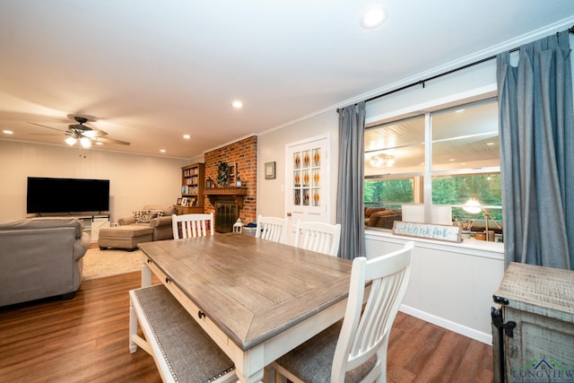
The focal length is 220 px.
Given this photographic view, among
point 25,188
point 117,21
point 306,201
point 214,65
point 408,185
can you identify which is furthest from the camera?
point 25,188

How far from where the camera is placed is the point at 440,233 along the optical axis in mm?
2135

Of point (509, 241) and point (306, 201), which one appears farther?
point (306, 201)

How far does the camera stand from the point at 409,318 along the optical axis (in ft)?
7.15

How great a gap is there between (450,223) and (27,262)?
14.1 feet

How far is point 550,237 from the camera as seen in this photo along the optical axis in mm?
1504

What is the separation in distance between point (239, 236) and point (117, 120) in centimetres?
312

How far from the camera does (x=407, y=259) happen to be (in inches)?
34.4

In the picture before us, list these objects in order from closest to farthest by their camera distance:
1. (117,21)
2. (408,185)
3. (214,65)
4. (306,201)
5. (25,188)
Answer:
(117,21), (214,65), (408,185), (306,201), (25,188)

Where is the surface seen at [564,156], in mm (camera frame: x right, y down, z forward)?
(1876, -236, 1499)

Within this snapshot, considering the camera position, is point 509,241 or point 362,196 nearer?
point 509,241

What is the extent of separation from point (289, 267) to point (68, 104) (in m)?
3.70

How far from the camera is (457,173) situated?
2105mm

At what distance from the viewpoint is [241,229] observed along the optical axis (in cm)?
357

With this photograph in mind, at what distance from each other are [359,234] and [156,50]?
8.81 ft

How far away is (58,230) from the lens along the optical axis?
2.43 meters

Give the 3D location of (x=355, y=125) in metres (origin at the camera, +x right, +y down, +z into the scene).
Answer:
(0.83, -0.80, 2.67)

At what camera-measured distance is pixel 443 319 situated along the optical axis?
2041 millimetres

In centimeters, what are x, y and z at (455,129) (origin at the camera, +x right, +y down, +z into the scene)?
(166, -61, 219)

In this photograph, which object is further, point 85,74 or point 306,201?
point 306,201

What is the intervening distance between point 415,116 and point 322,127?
3.87 ft

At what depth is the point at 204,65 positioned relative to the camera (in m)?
2.10

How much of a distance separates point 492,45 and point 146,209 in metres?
6.98
